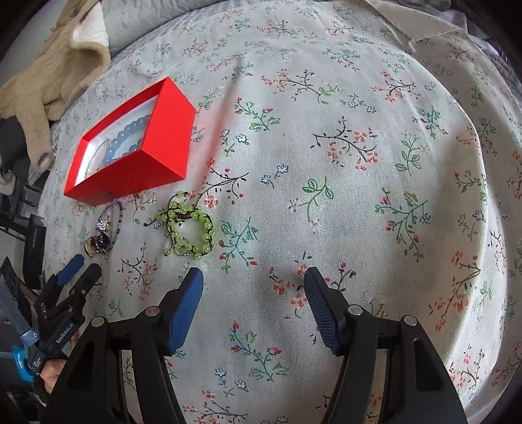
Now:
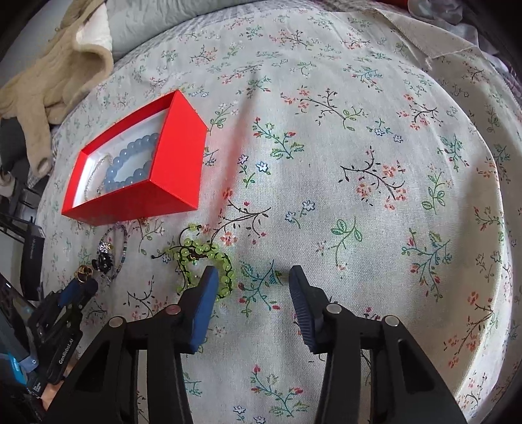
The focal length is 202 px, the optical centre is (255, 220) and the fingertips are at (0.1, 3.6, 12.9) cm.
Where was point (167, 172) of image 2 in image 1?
[157, 144]
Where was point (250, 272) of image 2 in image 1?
[229, 230]
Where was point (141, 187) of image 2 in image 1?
[134, 156]
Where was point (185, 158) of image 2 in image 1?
[174, 134]
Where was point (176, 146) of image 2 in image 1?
[166, 124]
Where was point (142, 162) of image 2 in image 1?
[137, 139]
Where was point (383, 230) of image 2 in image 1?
[355, 189]
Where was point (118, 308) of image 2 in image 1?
[113, 276]
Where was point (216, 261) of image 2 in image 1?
[199, 222]
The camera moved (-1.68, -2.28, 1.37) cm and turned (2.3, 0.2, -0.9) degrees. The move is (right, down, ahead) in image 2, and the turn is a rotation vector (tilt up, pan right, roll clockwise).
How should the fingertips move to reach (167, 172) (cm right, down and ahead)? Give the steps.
In image 1: (157, 144)
Lens distortion: too large to triangulate
Estimated depth ≈ 12.6 cm
Right of the camera ≈ -6.1 cm
Down from the camera ≈ -3.3 cm
Offset = (right, down, depth) - fingertips = (-6.1, -3.3, 12.6) - (0.1, 3.6, 12.9) = (-6.2, -6.9, -0.3) cm
Between the fingers? no
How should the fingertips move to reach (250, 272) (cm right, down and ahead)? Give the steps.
In image 1: (229, 230)
Lens distortion: small
Corrected for the turn = (229, 230) rotated by (-2.3, -0.2, 0.9) degrees = (228, 238)
Shift in y = 238 - 272 = -34 px
Pixels from centre = 238 - 220 = 18 px
Depth = (focal length * move down - pixels from centre * move ahead) / shift = (202 * (-2.28) - 18 * 1.37) / (-34) = (-460.56 - 24.66) / (-34) = -485.22 / (-34) = 14.3 cm
Right of the camera = (x - centre x) * depth / focal length = (250 - 255) * 14.3 / 202 = -0.4 cm
Down from the camera = (y - centre y) * depth / focal length = (272 - 220) * 14.3 / 202 = 3.7 cm
Offset = (right, down, depth) - fingertips = (-0.4, 3.7, 14.3) - (0.1, 3.6, 12.9) = (-0.5, 0.1, 1.4) cm
Between the fingers? maybe
